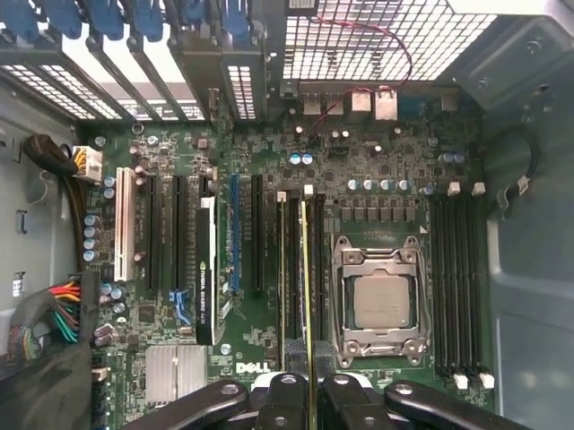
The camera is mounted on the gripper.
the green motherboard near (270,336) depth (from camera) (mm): 278
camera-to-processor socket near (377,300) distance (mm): 276
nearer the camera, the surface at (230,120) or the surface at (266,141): surface at (230,120)
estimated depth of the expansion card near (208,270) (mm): 211
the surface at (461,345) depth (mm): 280
